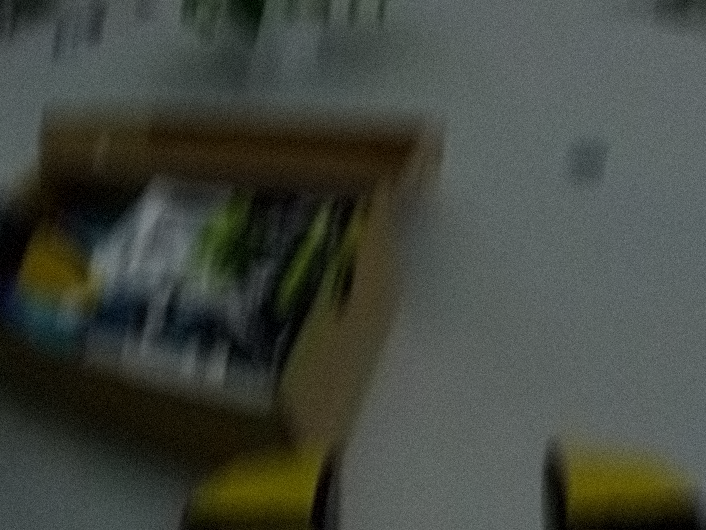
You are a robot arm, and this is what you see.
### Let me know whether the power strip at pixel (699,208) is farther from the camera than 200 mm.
Yes

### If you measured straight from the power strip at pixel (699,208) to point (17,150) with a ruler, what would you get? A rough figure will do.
802 mm

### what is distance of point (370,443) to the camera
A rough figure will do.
304 mm

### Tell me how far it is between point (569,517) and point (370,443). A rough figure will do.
227 mm

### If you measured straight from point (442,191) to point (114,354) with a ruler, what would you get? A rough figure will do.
301 mm

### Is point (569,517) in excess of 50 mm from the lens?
Yes

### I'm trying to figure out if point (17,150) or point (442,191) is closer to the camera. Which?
Point (442,191)

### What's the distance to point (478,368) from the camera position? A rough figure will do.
333 mm

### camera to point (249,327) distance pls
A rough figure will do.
285 mm

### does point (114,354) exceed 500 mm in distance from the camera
No

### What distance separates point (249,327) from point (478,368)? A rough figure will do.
136 mm

